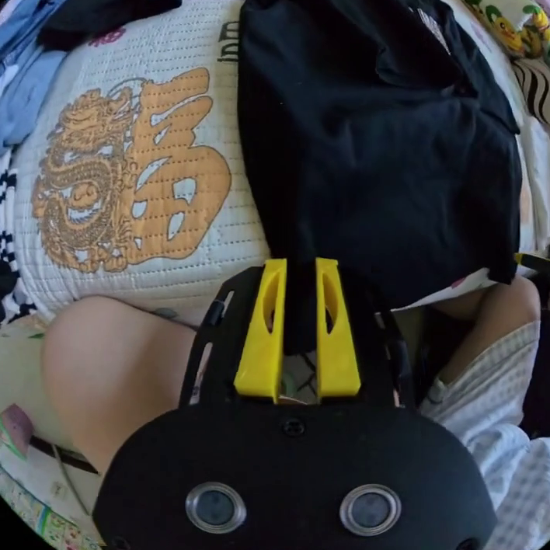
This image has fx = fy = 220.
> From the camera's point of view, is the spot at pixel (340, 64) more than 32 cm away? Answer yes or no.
no
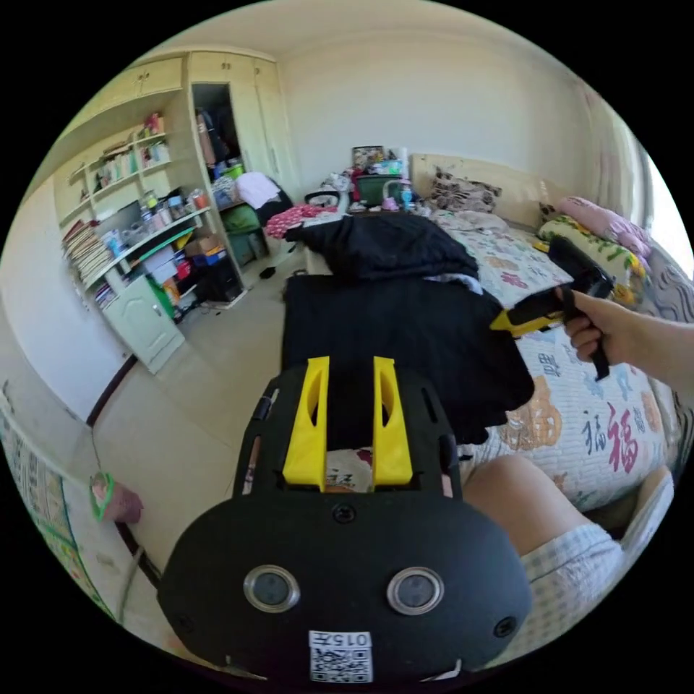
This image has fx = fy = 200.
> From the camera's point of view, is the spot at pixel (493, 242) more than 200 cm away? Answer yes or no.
no
